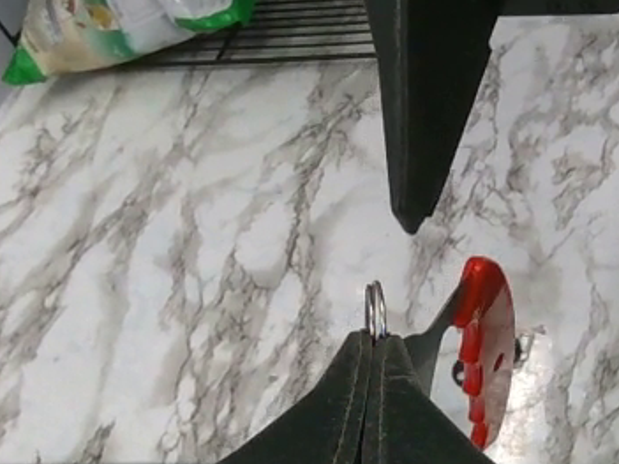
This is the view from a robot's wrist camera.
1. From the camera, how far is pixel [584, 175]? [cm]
It's 48.9 cm away.
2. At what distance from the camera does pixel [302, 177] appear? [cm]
The depth is 57.8 cm.
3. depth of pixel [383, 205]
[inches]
About 21.0 in from the camera.
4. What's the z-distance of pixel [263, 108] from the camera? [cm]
Maybe 64.2 cm.
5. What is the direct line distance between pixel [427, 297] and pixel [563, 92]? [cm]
About 21.1 cm apart.
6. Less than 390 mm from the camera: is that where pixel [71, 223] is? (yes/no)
No
